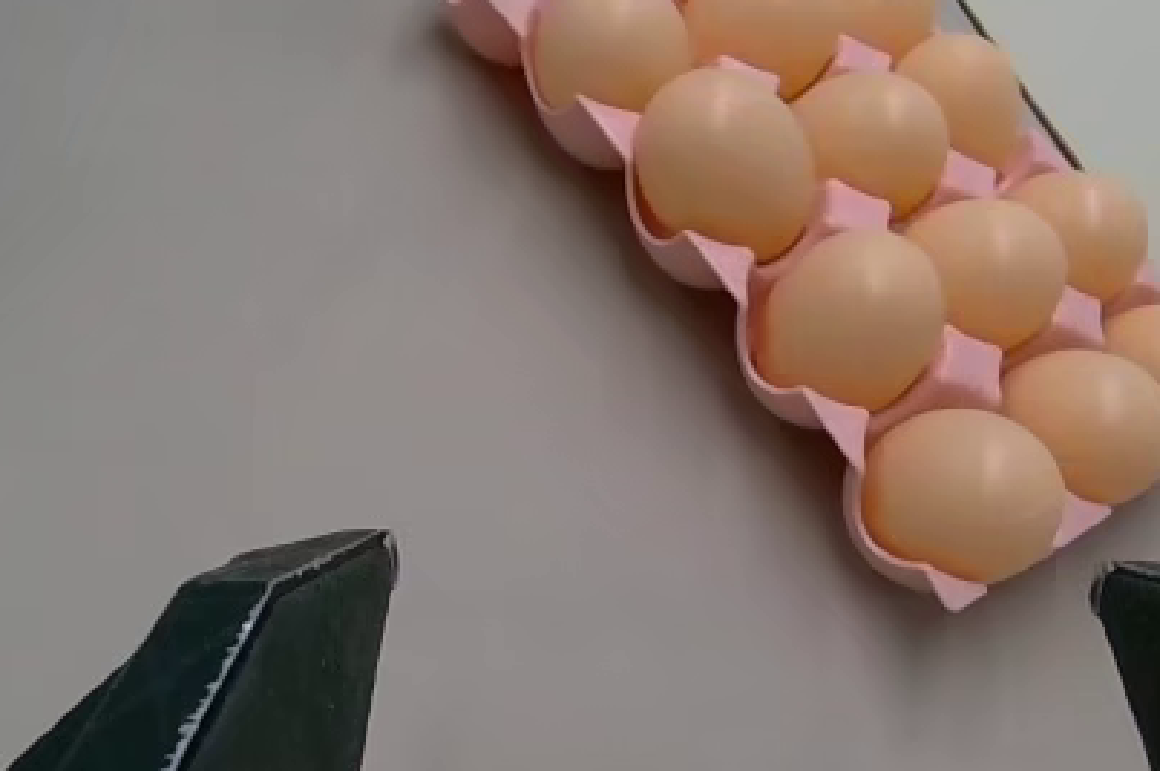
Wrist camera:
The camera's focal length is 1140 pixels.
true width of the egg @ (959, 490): 0.042 meters.
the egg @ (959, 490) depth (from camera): 0.237 meters.
